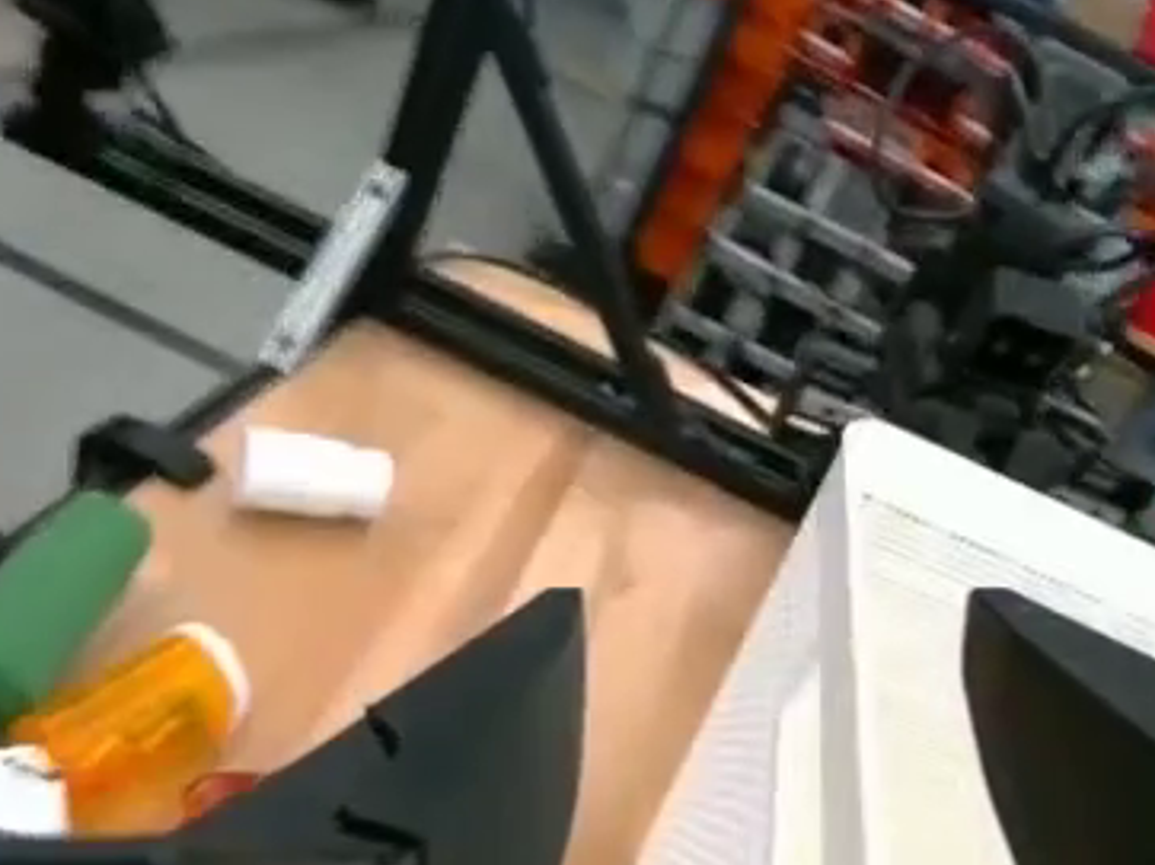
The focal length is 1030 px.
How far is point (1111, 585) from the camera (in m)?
0.380
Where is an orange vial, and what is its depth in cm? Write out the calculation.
Pixel: (132, 732)
Opposite edges: (109, 671), (184, 789)
Size in pixels = √((184 - 109)² + (789 - 671)²) = 140 px
True size ≈ 5.2 cm
Depth = focal length · true size / size in pixels = 1030 · 5.2 / 140 = 38.3 cm
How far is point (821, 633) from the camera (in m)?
0.287
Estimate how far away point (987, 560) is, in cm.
37.9
